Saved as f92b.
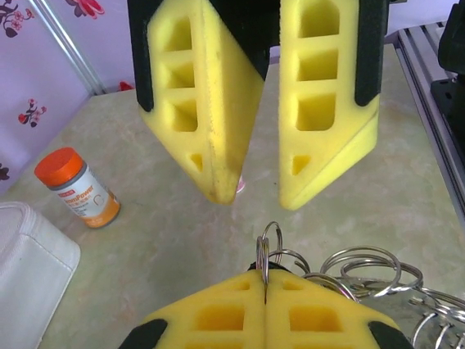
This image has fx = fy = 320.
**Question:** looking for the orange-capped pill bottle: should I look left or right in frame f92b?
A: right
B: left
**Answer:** B

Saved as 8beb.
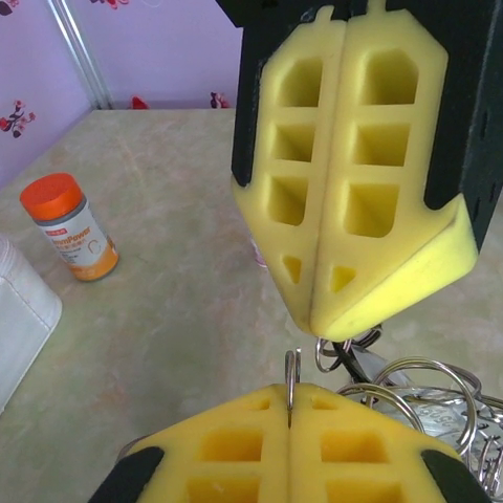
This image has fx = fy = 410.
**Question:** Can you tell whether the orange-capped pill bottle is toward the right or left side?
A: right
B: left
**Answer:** B

